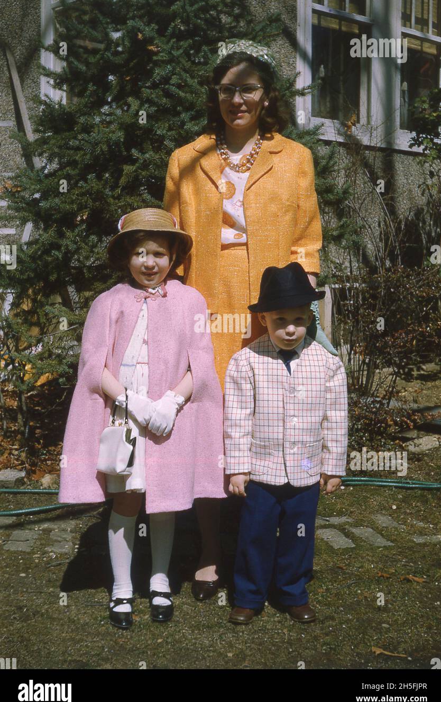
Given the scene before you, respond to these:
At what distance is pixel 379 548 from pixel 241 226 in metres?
1.87

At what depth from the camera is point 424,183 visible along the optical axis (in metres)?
7.24

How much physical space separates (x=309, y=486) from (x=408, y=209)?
5036mm

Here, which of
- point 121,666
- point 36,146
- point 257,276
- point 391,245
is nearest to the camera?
point 121,666

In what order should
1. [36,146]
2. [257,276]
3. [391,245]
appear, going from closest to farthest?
[257,276] < [36,146] < [391,245]

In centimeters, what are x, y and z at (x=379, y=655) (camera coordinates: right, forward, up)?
(62, 273, -118)

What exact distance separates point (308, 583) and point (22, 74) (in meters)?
6.28

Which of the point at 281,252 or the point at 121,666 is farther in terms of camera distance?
the point at 281,252

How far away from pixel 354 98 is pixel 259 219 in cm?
459

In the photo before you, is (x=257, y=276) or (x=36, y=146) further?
(x=36, y=146)

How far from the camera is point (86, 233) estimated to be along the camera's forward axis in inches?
178

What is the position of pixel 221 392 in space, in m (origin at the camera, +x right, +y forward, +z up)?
(0.00, 3.04, -0.18)

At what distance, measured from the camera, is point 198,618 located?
3.00m

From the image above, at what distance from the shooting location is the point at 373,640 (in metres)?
2.83

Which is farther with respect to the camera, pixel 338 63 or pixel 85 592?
pixel 338 63

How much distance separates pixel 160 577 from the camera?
9.88 ft

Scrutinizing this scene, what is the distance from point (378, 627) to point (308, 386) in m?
1.05

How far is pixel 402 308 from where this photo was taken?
519 cm

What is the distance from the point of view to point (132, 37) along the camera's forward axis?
4.30m

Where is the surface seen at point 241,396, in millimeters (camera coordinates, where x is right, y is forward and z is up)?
(86, 2895, -188)

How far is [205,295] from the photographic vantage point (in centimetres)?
320

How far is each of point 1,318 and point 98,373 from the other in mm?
2220

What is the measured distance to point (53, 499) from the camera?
4.47m
